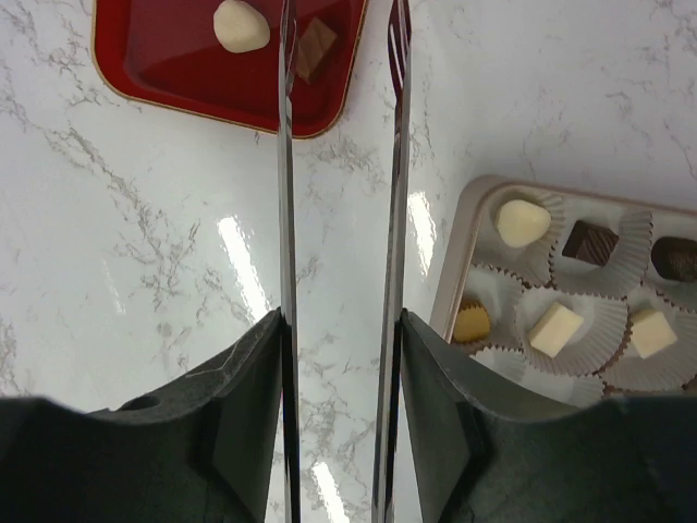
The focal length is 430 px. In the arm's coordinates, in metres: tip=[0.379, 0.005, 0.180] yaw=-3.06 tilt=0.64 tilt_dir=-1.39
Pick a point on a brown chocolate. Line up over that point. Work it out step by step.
Brown chocolate: at (591, 242)
Where the gripper would land: (360, 237)
Offset right in the picture ≈ 0.158 m
Offset up in the picture ≈ 0.000 m
Picture right, in the arm's axes = (cos(yaw), sin(yaw)) = (cos(-3.06), sin(-3.06)) = (-0.997, -0.082)
Picture up, in the arm's axes = (-sin(yaw), cos(yaw)) = (0.082, -0.997)
Move = offset right * picture right + offset up * picture up = 0.158 * (-0.997, -0.082) + 0.000 * (0.082, -0.997) = (-0.158, -0.013) m
Target = tip + move = (0.379, 0.005) + (-0.158, -0.013) = (0.221, -0.008) m
Distance to move = sqrt((-0.158)^2 + (-0.013)^2) = 0.159 m
Lined up before moving (within 0.02 m)? 0.159 >= 0.02, so no
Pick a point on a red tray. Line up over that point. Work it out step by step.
Red tray: at (158, 55)
Where the gripper would land: (360, 237)
Offset right in the picture ≈ -0.136 m
Offset up in the picture ≈ 0.127 m
Picture right, in the arm's axes = (cos(yaw), sin(yaw)) = (cos(-3.06), sin(-3.06)) = (-0.997, -0.082)
Picture up, in the arm's axes = (-sin(yaw), cos(yaw)) = (0.082, -0.997)
Move = offset right * picture right + offset up * picture up = -0.136 * (-0.997, -0.082) + 0.127 * (0.082, -0.997) = (0.146, -0.115) m
Target = tip + move = (0.379, 0.005) + (0.146, -0.115) = (0.525, -0.110) m
Distance to move = sqrt(0.146^2 + (-0.115)^2) = 0.186 m
Lined up before moving (within 0.02 m)? 0.186 >= 0.02, so no
